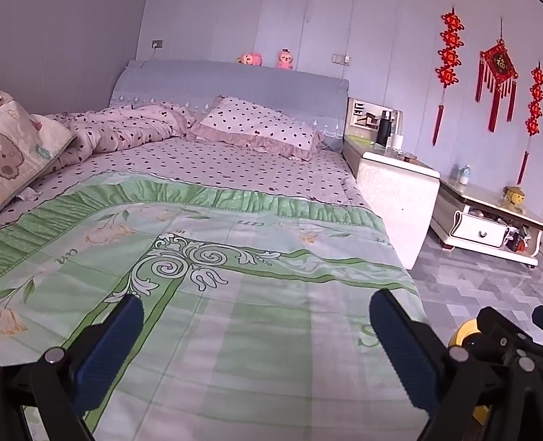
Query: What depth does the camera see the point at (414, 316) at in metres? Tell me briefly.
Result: The point at (414, 316) sits 0.44 meters from the camera.
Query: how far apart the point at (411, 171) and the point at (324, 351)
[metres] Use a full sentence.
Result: The point at (411, 171) and the point at (324, 351) sit about 1.20 meters from each other.
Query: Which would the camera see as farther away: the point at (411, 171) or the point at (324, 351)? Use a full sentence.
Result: Looking at the point at (411, 171) and the point at (324, 351), the one further back is the point at (411, 171).
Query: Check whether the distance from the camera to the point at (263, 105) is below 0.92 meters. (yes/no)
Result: No
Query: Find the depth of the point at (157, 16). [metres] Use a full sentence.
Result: Looking through the camera, the point at (157, 16) is about 2.07 meters away.
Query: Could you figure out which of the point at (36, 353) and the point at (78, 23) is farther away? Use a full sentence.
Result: As for the point at (36, 353) and the point at (78, 23), the farther away is the point at (78, 23).
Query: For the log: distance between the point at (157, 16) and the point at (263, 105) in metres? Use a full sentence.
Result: A straight line from the point at (157, 16) to the point at (263, 105) would be 1.55 meters long.
